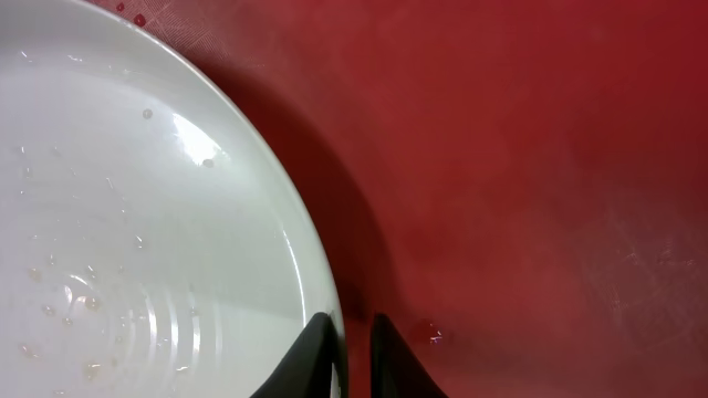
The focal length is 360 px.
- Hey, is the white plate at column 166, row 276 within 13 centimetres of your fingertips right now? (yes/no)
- yes
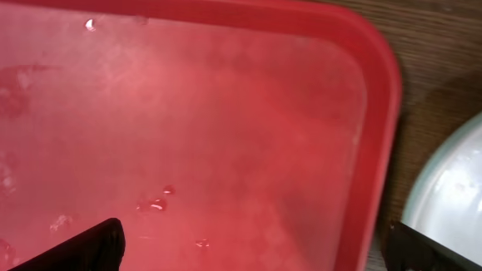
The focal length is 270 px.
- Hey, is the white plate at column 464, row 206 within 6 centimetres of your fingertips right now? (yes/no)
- no
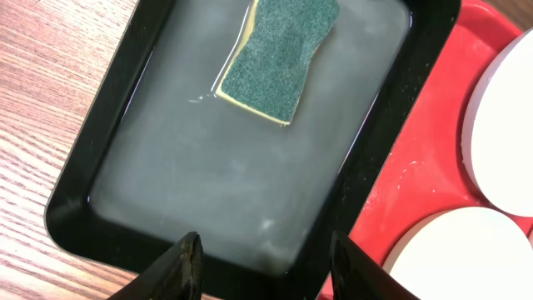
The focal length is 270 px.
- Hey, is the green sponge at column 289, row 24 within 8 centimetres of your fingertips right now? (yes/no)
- no
